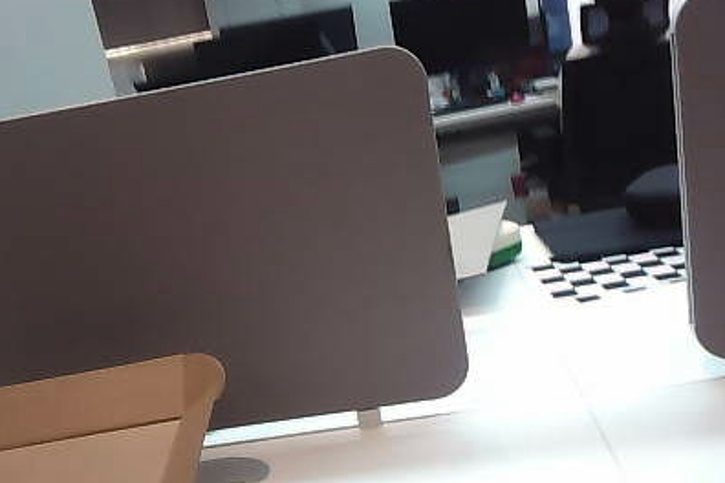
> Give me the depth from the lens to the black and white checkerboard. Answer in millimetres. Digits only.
1102
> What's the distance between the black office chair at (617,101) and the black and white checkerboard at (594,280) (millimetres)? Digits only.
2043
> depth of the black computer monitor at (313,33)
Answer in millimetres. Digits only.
3781
